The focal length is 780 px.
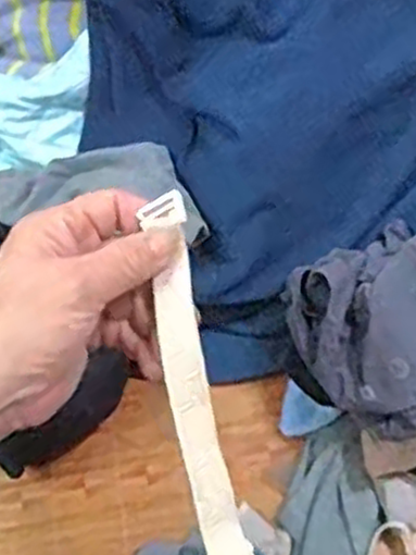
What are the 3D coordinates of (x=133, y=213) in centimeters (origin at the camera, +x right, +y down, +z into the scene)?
(-3.7, -3.2, 38.7)

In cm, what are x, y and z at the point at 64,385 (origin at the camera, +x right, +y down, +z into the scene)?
(-6.6, 4.8, 37.1)

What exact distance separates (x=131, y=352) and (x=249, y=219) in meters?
0.24

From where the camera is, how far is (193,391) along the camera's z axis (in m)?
0.38

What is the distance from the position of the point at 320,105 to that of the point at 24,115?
0.783 feet

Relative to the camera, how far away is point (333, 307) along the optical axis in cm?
57.9

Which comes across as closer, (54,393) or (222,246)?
(54,393)

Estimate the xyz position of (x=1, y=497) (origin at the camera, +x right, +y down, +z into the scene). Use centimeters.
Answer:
(-16.2, 16.8, 64.4)

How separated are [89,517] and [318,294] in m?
0.24

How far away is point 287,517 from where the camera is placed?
616mm

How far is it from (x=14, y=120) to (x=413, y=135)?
1.057 feet

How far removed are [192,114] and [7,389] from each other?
12.88 inches

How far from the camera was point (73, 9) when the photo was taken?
60.6 centimetres

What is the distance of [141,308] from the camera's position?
1.295ft

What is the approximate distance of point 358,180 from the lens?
611mm

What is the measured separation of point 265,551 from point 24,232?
1.161ft

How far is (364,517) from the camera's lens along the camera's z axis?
23.84 inches

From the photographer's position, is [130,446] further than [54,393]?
Yes

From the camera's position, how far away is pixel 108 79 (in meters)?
0.61

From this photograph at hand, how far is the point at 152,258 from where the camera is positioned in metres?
0.37
